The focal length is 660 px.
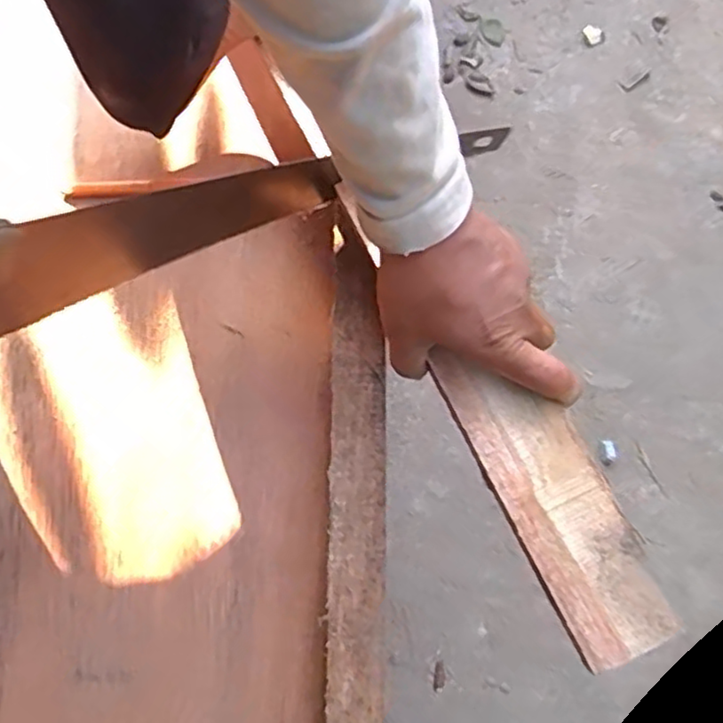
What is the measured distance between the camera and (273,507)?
483 millimetres

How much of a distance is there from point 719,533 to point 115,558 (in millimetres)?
865

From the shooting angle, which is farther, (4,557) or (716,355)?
(716,355)

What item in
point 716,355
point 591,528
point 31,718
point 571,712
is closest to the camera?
point 591,528

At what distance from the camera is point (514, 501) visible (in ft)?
1.266

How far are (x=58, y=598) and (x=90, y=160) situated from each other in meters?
0.345

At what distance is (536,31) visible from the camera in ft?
3.846

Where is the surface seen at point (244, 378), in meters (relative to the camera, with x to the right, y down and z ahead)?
(-0.090, 0.013, 0.509)

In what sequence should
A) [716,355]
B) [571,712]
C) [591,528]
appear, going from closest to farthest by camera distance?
1. [591,528]
2. [571,712]
3. [716,355]

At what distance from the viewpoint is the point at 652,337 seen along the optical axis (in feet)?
3.460

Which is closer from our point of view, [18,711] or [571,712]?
[18,711]

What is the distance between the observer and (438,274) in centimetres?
36.0

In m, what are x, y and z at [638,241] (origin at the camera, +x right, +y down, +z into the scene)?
(0.458, -0.199, 1.099)

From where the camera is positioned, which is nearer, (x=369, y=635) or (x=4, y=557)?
(x=369, y=635)

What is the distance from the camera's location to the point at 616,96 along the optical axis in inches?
45.30

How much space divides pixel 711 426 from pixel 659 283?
0.788 ft

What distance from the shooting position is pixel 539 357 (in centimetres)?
38.0

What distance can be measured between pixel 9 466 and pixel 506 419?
0.358 m

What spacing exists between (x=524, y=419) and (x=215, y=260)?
28.0cm

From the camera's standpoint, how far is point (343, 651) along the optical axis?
405 mm

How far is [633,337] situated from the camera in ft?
3.469

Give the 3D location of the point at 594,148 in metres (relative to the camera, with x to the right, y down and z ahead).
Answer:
(0.400, -0.365, 1.138)

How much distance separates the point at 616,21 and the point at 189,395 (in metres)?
1.092
